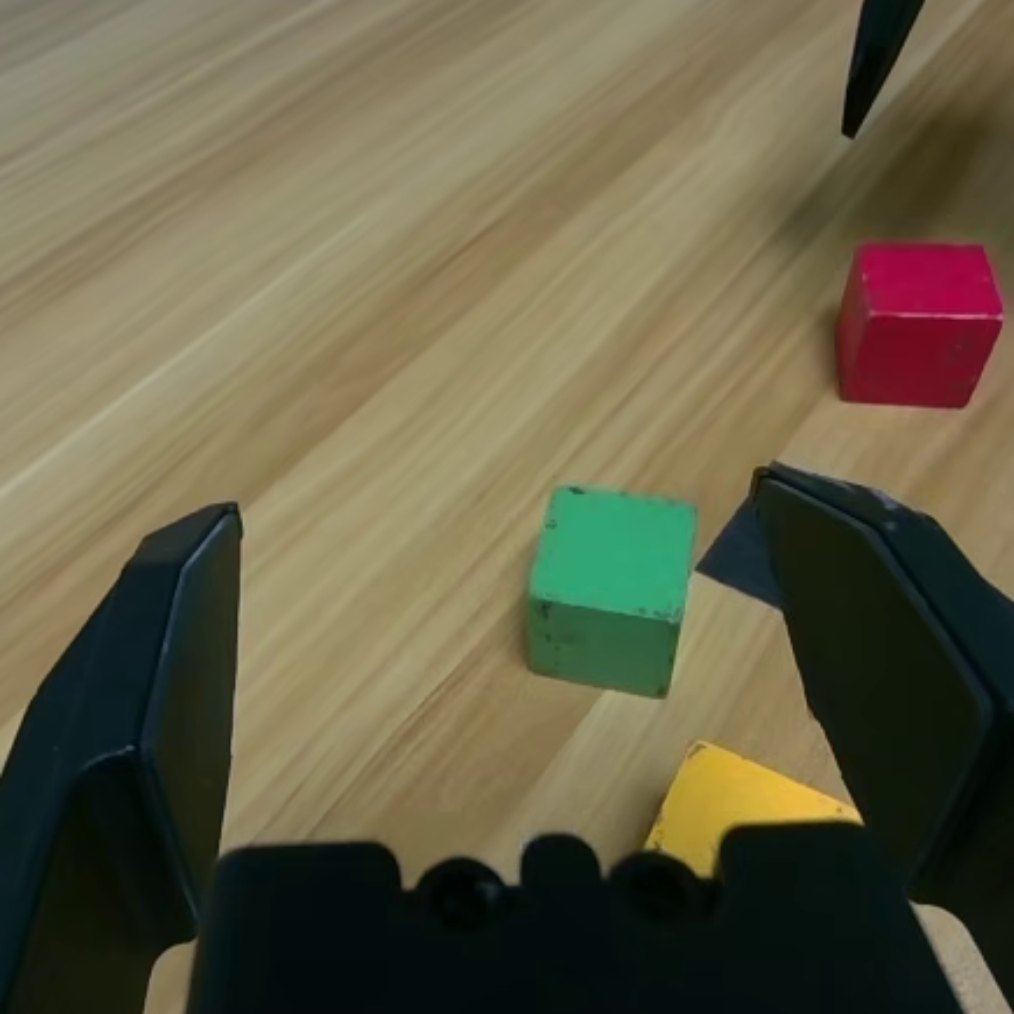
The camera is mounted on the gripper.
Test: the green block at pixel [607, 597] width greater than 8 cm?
no
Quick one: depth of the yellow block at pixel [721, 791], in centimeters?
The yellow block at pixel [721, 791] is at a depth of 19.8 cm.
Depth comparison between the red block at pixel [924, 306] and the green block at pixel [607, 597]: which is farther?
Comparing the green block at pixel [607, 597] and the red block at pixel [924, 306], the more distant object is the red block.
